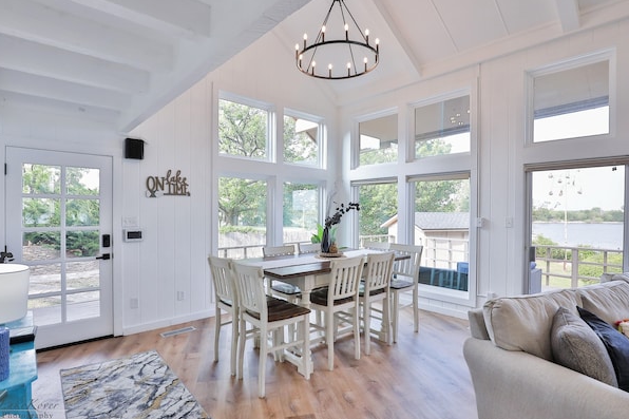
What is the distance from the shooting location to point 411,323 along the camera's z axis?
159 inches

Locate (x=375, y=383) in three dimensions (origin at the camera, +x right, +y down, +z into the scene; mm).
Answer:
(472, 1358, 2620)

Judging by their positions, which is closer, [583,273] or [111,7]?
[111,7]

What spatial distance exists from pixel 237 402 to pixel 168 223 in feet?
7.49

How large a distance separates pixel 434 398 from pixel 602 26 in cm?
378

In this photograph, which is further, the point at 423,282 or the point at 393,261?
the point at 423,282

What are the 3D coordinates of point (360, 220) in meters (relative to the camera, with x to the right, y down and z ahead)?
(0.76, 0.18, 5.58)

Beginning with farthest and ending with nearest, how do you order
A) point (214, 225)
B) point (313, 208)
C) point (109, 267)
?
1. point (313, 208)
2. point (214, 225)
3. point (109, 267)

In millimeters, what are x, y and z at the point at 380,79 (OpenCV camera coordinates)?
(971, -1914, 5003)

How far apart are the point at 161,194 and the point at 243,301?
1900mm

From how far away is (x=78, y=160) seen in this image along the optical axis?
3.34 m

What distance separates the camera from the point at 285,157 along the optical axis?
16.5ft

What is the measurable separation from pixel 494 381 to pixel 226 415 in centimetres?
163

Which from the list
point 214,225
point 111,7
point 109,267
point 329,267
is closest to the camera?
point 111,7

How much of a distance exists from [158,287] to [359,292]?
2279 millimetres

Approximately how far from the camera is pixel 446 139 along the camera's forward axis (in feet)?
14.8

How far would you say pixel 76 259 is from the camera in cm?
332

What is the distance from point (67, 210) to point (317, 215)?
11.1 ft

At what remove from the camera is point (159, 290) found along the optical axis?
3829mm

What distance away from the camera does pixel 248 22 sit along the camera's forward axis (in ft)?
5.07

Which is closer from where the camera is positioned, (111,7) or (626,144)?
(111,7)

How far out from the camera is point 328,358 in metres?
2.87

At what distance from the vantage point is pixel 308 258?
11.7 ft
